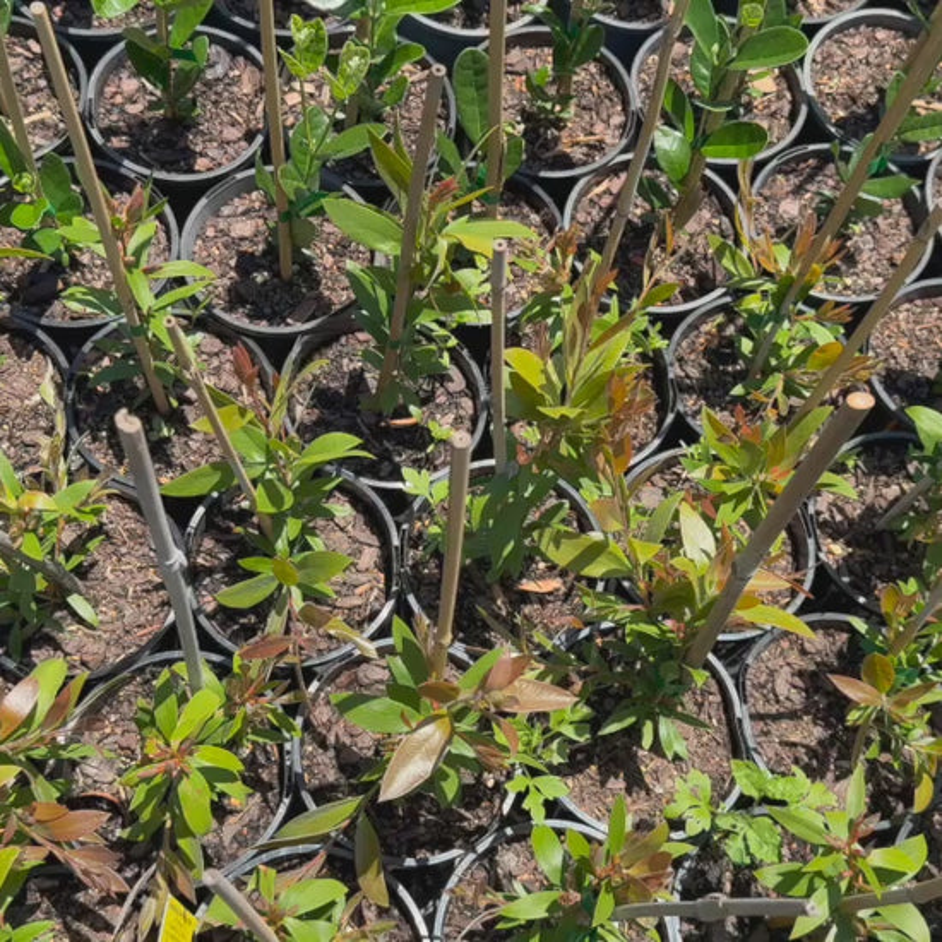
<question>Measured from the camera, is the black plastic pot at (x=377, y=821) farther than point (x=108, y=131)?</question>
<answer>No.</answer>
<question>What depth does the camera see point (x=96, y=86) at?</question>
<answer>133.5 centimetres.</answer>
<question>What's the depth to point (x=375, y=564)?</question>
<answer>116.0 centimetres.</answer>
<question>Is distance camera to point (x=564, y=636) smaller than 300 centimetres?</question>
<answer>Yes.</answer>
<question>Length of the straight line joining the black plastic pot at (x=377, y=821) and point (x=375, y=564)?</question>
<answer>18.1 centimetres.</answer>
